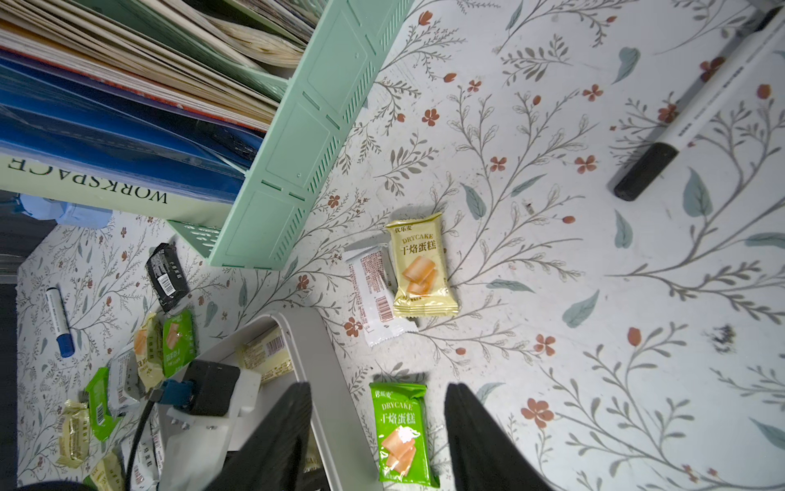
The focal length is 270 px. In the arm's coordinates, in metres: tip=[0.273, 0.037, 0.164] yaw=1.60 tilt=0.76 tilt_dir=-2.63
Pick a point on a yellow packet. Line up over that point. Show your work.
Yellow packet: pixel (420, 266)
Spot straight below the gripper: (456, 338)
Error right in the image ≈ -0.025 m
Error up in the image ≈ 0.058 m
Image right, in the arm's axes = (cos(yaw), sin(yaw)) = (cos(1.60), sin(1.60)) = (-0.029, 1.000)
Image up, in the arm's axes = (-sin(yaw), cos(yaw)) = (-1.000, -0.029)
Move = error right × image right + error up × image up = -0.025 × (-0.029, 1.000) + 0.058 × (-1.000, -0.029) = (-0.057, -0.027) m
Target = tip + move = (0.273, 0.037) + (-0.057, -0.027) = (0.216, 0.010) m
Distance to move = √((-0.057)² + (-0.027)²) = 0.063 m
Lined up before the move (within 0.02 m)? 0.063 ≥ 0.02, so no
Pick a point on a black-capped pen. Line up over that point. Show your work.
Black-capped pen: pixel (679, 127)
Spot straight below the gripper: (456, 338)
Error right in the image ≈ 0.155 m
Error up in the image ≈ 0.137 m
Image right, in the arm's axes = (cos(yaw), sin(yaw)) = (cos(1.60), sin(1.60)) = (-0.029, 1.000)
Image up, in the arm's axes = (-sin(yaw), cos(yaw)) = (-1.000, -0.029)
Move = error right × image right + error up × image up = 0.155 × (-0.029, 1.000) + 0.137 × (-1.000, -0.029) = (-0.141, 0.151) m
Target = tip + move = (0.273, 0.037) + (-0.141, 0.151) = (0.132, 0.188) m
Distance to move = √((-0.141)² + 0.151²) = 0.207 m
Lined up before the move (within 0.02 m)? 0.207 ≥ 0.02, so no
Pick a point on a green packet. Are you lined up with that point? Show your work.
Green packet: pixel (401, 433)
Spot straight below the gripper: (456, 338)
Error right in the image ≈ -0.046 m
Error up in the image ≈ -0.073 m
Image right, in the arm's axes = (cos(yaw), sin(yaw)) = (cos(1.60), sin(1.60)) = (-0.029, 1.000)
Image up, in the arm's axes = (-sin(yaw), cos(yaw)) = (-1.000, -0.029)
Move = error right × image right + error up × image up = -0.046 × (-0.029, 1.000) + (-0.073) × (-1.000, -0.029) = (0.074, -0.044) m
Target = tip + move = (0.273, 0.037) + (0.074, -0.044) = (0.347, -0.007) m
Distance to move = √(0.074² + (-0.044)²) = 0.086 m
Lined up (within 0.02 m)? 0.086 ≥ 0.02, so no
